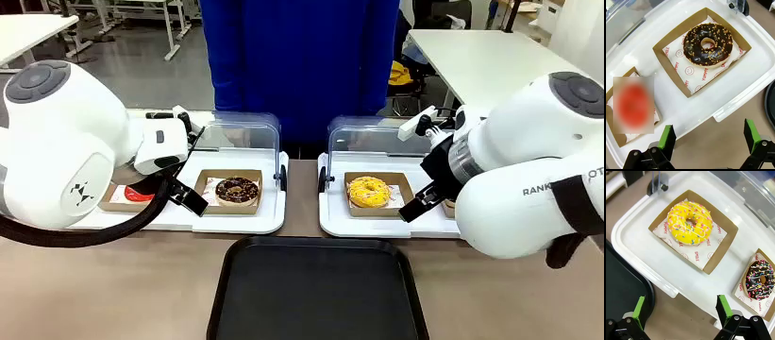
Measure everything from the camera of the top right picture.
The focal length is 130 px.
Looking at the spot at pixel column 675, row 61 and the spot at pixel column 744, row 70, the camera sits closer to the spot at pixel column 744, row 70.
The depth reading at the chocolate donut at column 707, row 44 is 23.7 cm.
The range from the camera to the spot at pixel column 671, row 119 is 24.8 cm.
